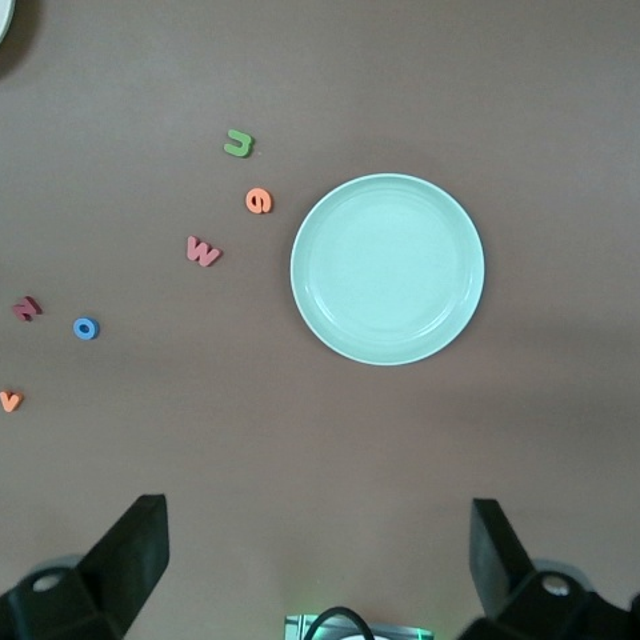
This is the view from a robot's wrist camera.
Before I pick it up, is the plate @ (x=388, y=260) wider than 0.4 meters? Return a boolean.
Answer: false
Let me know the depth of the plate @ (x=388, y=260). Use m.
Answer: 0.546 meters
